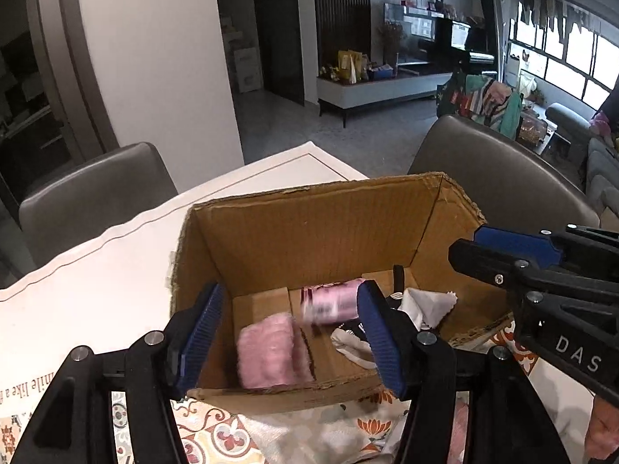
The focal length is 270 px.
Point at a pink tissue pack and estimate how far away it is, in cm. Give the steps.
Pixel: (330, 303)
Opposite edges: (329, 284), (336, 323)
Size in pixels = sqrt((336 - 329)^2 + (323 - 284)^2) = 40 px
Actual size: about 3.9 cm
Distance = focal length * actual size / size in pixels = 270 * 3.9 / 40 = 26.3 cm
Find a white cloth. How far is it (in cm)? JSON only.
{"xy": [425, 305], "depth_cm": 19.7}
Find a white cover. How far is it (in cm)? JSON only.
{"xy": [71, 295], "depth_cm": 31.5}
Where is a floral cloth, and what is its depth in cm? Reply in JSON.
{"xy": [226, 446], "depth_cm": 18.4}
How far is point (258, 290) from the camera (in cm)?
29.6
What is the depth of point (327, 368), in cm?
23.8
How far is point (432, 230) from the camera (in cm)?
25.1
